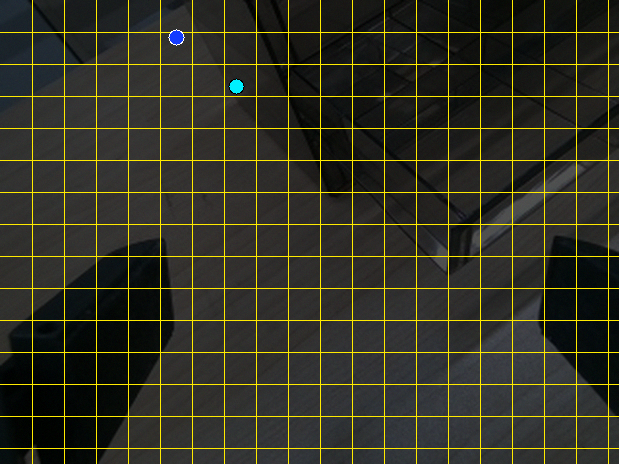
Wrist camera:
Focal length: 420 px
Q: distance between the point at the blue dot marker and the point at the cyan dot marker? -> 19.2 cm
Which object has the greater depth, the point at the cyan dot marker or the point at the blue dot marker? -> the point at the blue dot marker
